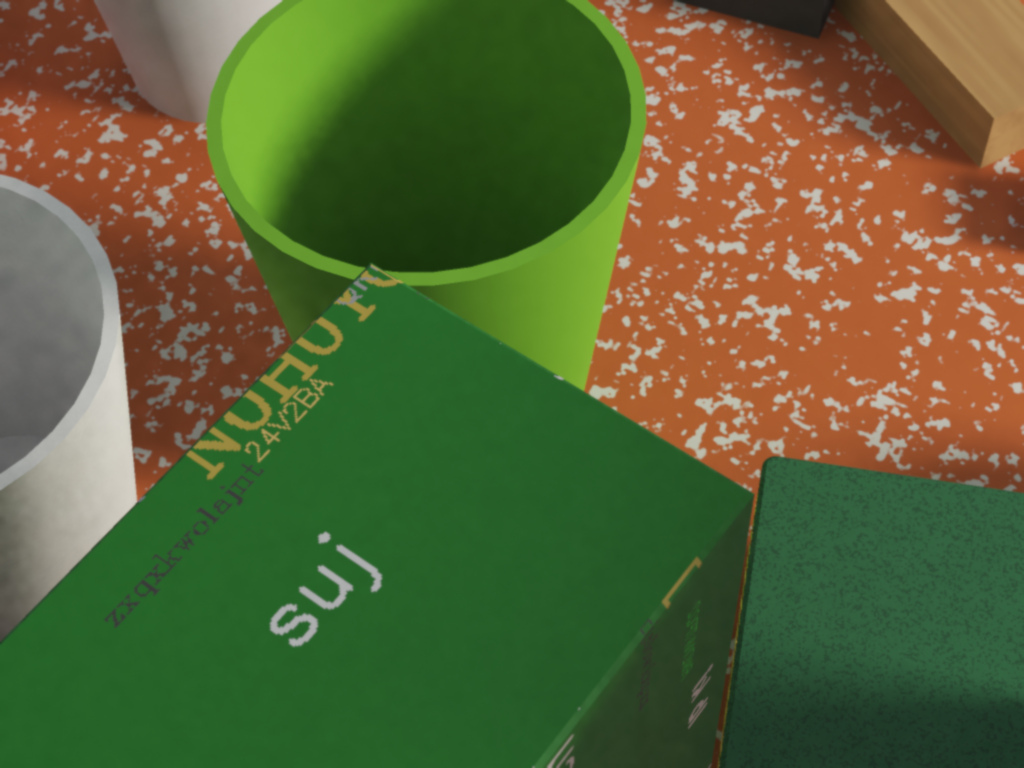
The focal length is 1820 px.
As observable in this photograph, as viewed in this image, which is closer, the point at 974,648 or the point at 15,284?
the point at 974,648

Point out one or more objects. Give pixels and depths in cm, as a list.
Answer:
- cup [436, 159]: 42.2 cm

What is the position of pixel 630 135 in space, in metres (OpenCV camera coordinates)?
(0.023, -0.048, 0.353)

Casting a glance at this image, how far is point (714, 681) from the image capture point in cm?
29.0

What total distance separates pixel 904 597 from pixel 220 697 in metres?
0.18

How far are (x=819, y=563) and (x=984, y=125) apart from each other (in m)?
0.15

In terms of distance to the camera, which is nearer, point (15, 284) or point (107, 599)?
point (107, 599)

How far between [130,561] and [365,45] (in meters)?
0.18

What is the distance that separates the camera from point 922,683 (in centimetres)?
35.6

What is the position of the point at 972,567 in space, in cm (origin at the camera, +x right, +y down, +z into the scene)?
(9.3, 3.7, 37.0)

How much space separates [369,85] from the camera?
1.315 ft

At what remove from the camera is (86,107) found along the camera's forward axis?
19.75 inches

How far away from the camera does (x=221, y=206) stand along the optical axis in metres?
0.48

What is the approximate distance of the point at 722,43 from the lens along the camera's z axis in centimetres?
50.8

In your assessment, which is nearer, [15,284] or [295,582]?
[295,582]

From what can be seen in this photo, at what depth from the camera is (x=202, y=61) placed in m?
0.47

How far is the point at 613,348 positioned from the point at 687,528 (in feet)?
0.69

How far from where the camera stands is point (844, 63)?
1.647ft
